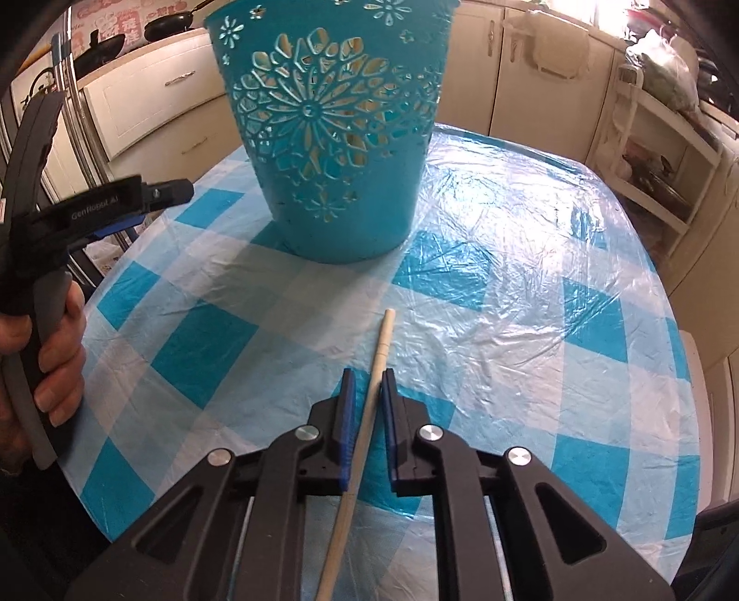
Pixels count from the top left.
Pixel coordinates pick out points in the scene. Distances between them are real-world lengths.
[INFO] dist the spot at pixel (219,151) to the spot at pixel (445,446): 143.3 centimetres.
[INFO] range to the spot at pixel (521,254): 17.8 centimetres.
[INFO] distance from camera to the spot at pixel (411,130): 11.4 centimetres.
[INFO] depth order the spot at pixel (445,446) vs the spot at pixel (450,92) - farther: The spot at pixel (450,92).
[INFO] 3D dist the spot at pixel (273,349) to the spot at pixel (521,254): 17.3 centimetres.
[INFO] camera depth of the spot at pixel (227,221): 20.9 centimetres.
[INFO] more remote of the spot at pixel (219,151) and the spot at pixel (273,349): The spot at pixel (219,151).
